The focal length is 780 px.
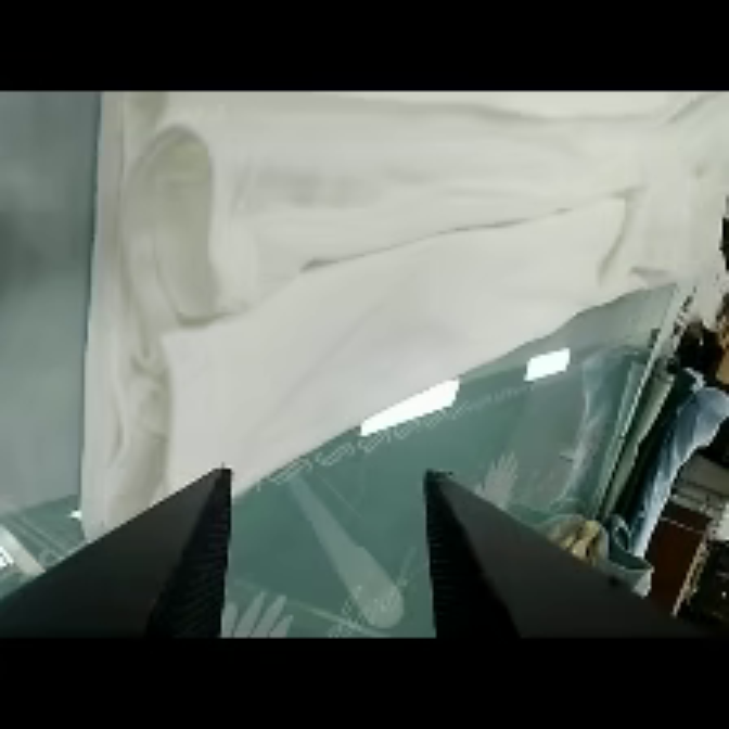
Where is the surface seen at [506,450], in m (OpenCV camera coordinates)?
(0.123, 0.054, 0.574)

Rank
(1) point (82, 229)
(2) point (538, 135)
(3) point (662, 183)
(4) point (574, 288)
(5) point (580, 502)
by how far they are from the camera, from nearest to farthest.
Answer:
(1) point (82, 229) < (2) point (538, 135) < (4) point (574, 288) < (3) point (662, 183) < (5) point (580, 502)

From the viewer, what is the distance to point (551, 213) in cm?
47.8

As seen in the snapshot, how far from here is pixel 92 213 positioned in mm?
195

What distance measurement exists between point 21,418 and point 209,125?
9.4cm

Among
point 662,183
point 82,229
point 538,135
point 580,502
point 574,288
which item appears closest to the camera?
point 82,229

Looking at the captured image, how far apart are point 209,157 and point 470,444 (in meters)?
0.322

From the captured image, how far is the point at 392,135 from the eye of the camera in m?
0.296

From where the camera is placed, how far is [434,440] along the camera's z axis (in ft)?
1.469

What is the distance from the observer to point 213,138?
220 millimetres

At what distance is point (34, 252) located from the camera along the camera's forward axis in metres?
0.185

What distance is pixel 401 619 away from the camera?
50.7cm

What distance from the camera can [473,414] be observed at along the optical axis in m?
0.488

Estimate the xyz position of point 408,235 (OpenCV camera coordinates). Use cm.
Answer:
(3.0, -6.1, 33.6)

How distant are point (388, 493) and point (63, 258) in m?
0.261

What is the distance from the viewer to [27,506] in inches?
8.27

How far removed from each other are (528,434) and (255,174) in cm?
42.5

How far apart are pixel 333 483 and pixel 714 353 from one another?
1.084 m

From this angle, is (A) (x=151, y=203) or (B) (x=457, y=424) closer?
(A) (x=151, y=203)

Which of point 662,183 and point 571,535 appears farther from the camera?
point 571,535

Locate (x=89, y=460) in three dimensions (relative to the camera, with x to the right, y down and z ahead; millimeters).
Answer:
(-71, 24, 223)

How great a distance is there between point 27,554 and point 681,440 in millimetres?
1024

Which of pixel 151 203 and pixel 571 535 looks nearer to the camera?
pixel 151 203
